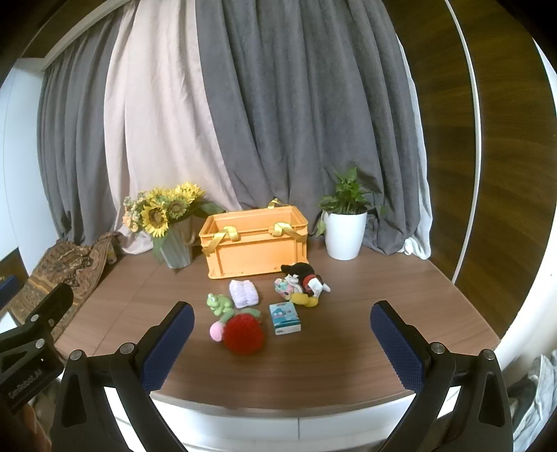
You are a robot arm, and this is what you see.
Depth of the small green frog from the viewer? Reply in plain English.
The small green frog sits about 45.6 cm away.
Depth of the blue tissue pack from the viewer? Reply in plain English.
The blue tissue pack sits about 42.2 cm away.
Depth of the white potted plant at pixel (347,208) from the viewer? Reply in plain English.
The white potted plant at pixel (347,208) sits about 62.2 cm away.
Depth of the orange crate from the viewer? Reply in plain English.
The orange crate sits about 55.8 cm away.
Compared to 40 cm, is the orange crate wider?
No.
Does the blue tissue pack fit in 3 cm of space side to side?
No.
